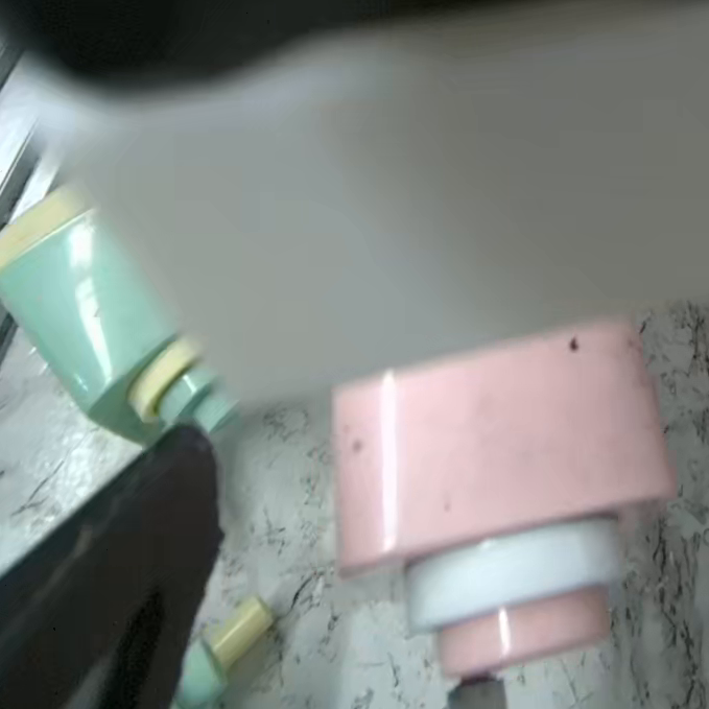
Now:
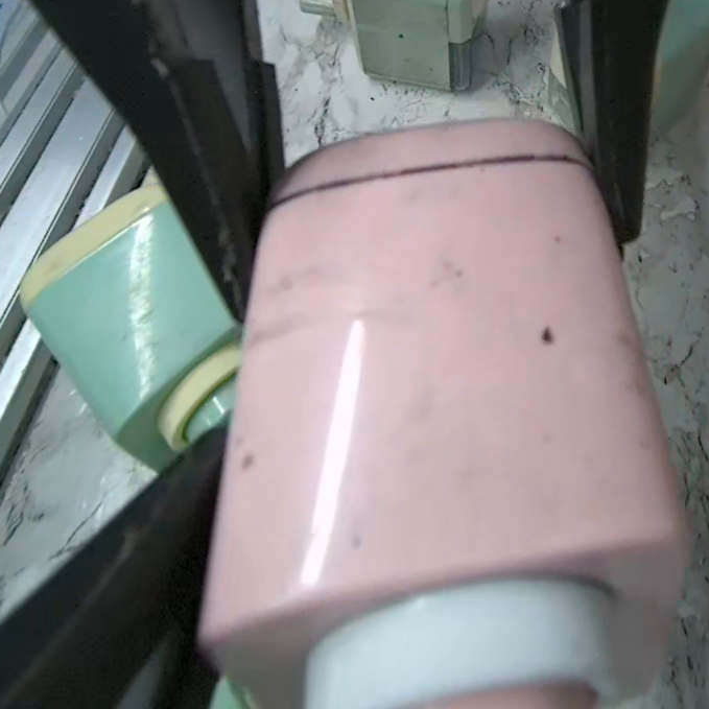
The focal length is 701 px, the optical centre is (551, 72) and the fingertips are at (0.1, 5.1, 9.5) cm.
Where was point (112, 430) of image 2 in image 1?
[82, 400]
